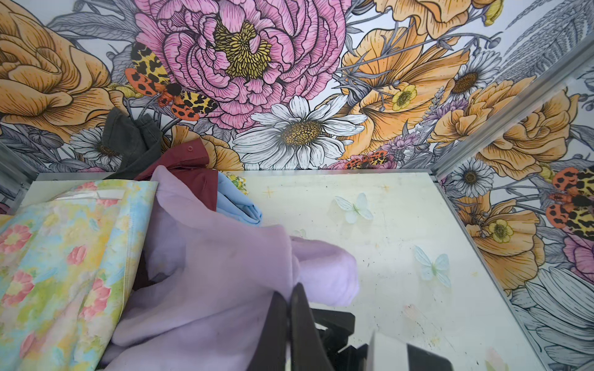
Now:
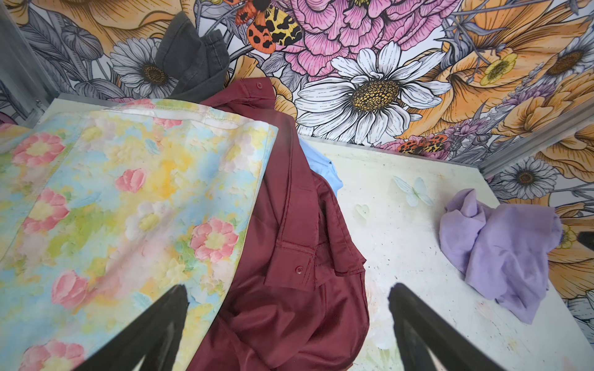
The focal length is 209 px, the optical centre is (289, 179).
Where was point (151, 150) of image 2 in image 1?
[93, 227]
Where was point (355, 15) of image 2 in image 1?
[255, 84]
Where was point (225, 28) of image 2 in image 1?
[152, 111]
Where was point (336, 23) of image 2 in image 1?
[242, 92]
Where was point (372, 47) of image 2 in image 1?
[281, 102]
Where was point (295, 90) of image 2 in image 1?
[229, 140]
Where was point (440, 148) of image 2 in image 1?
[386, 160]
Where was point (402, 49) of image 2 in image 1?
[307, 99]
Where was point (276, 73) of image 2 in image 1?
[207, 132]
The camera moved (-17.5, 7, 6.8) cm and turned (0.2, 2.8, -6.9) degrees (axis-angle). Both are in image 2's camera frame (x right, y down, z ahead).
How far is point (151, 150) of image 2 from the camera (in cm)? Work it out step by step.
Same point in image 1: (93, 227)
Lens distortion: small
Corrected for the turn = (93, 227) rotated by (-0.2, -2.8, 6.9) degrees = (68, 204)
Disparity in x = 68 - 151 = -83 px
Pixels from centre = 68 - 289 = -221 px
Depth = (focal length * move right - pixels from centre * move ahead) / disparity = (209 * (-17.5) - (-221) * 6.8) / (-83) = (-3657.5 - (-1502.8)) / (-83) = -2154.7 / (-83) = 26.0 cm
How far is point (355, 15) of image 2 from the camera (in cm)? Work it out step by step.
Same point in image 1: (255, 84)
Lens distortion: small, but non-square pixels can throw off triangulation
Depth: about 34.1 cm
